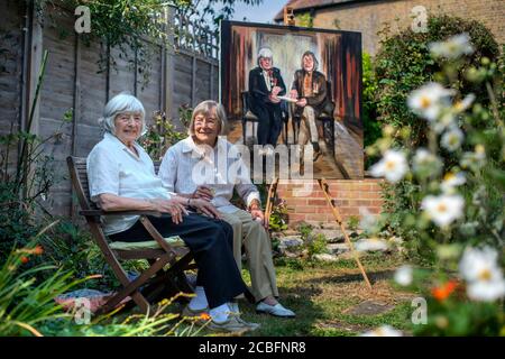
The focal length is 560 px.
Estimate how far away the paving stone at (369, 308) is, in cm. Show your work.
Edge pixels: (347, 309), (392, 308)
Physical span ≈ 28.7 cm
Span in pixels = √((392 − 347)² + (309 − 308)²) = 45 px
Depth = focal length × physical span / span in pixels = 560 × 28.7 / 45 = 357.2 cm
